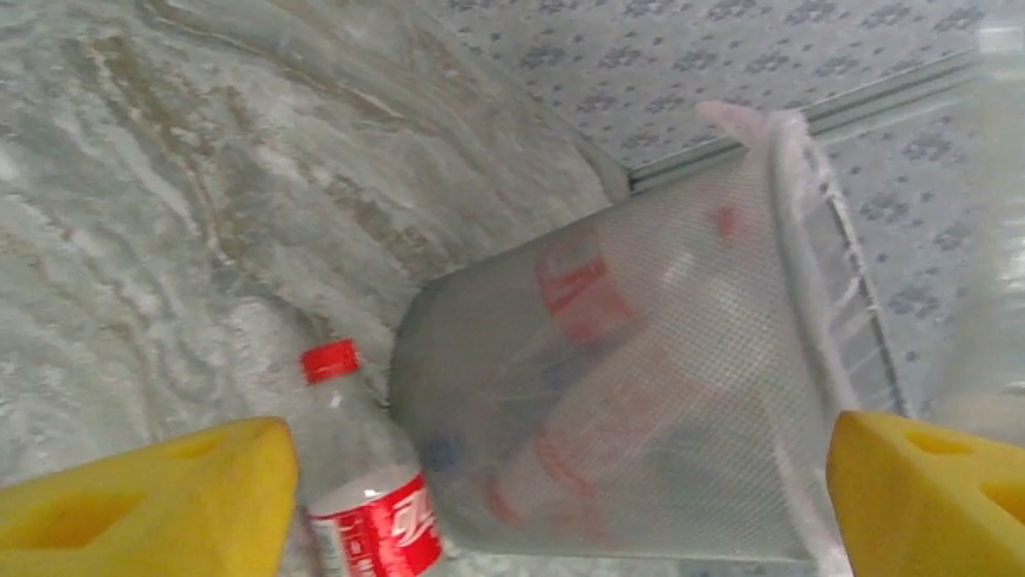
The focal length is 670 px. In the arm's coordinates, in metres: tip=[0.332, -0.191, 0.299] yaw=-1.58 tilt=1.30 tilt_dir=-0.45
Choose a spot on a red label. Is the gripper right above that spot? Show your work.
Red label: pixel (381, 544)
Spot straight below the gripper: left of the picture
Gap right in the picture ≈ 0.183 m
Gap up in the picture ≈ 0.027 m
Picture right, in the arm's axes = (cos(yaw), sin(yaw)) = (cos(-1.58), sin(-1.58)) = (-0.009, -1.000)
Picture up, in the arm's axes = (-sin(yaw), cos(yaw)) = (1.000, -0.009)
Move = gap right · picture right + gap up · picture up = 0.183 · (-0.009, -1.000) + 0.027 · (1.000, -0.009) = (0.025, -0.183) m
Target = tip + move = (0.332, -0.191) + (0.025, -0.183) = (0.357, -0.374) m
Distance to move = √(0.025² + (-0.183)²) = 0.185 m
Lined up (within 0.02 m)? 0.185 ≥ 0.02, so no
